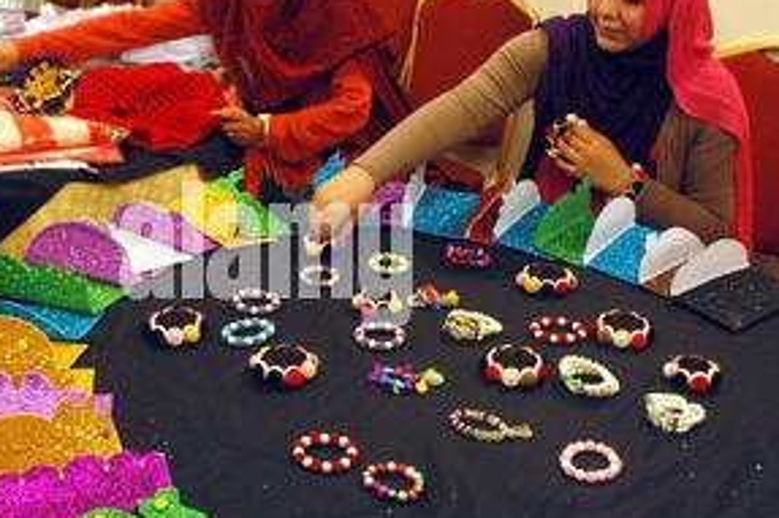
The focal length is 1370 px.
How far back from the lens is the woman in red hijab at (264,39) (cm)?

The woman in red hijab at (264,39) sits about 262.3 cm away.

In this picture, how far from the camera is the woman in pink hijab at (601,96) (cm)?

I'd say 222.6 cm.

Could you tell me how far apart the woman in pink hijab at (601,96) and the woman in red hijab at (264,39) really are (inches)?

It's about 27.4 in.

